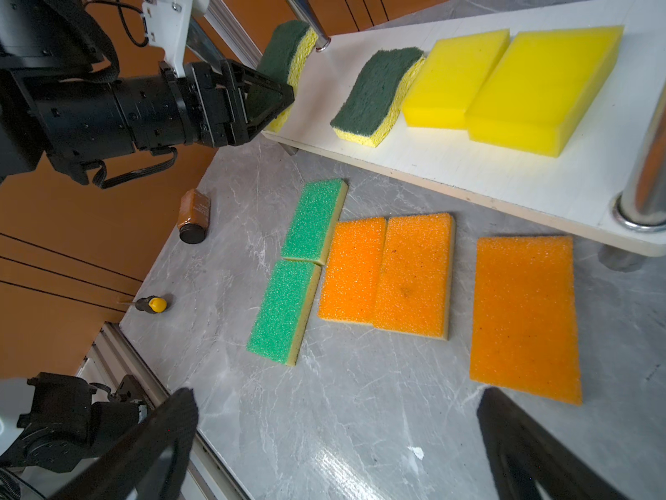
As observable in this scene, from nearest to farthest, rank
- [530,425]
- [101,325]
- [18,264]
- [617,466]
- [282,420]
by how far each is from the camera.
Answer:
[530,425] → [617,466] → [282,420] → [18,264] → [101,325]

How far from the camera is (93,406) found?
1.303ft

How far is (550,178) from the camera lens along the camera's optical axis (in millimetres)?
198

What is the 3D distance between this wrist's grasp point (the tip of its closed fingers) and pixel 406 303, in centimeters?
18.6

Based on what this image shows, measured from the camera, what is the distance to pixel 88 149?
22.3cm

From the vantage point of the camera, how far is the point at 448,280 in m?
0.261

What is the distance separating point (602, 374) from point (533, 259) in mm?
85

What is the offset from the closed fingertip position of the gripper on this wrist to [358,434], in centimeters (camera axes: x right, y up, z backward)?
(2.2, -11.4, -17.1)

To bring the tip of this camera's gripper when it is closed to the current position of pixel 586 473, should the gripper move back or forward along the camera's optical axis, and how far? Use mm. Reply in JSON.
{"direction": "back", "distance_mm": 35}

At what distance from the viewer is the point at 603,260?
21.1cm

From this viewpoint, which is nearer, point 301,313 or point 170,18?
point 170,18

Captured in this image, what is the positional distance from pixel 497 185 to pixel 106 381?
0.712m

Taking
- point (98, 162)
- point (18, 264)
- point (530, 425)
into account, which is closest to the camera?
point (530, 425)

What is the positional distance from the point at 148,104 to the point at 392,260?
10.12 inches

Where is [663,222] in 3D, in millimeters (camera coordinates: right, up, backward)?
(190, 15, -154)

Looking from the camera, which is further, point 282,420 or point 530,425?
point 282,420

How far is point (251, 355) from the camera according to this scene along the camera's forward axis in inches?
15.01

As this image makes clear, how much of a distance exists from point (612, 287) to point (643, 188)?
99 mm

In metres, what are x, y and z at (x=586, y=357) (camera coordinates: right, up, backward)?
(0.185, -0.073, -0.199)

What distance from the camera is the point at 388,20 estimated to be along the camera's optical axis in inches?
21.43

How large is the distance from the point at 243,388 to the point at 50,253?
497 mm

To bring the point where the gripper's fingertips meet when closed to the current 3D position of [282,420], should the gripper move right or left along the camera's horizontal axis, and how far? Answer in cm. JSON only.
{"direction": "left", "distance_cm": 5.7}

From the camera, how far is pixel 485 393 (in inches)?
3.61

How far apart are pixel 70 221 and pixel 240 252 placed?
0.371m

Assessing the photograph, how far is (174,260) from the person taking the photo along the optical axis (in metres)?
0.597

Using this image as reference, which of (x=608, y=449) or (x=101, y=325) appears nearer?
(x=608, y=449)

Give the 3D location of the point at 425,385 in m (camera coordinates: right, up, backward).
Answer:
(0.083, -0.113, -0.251)
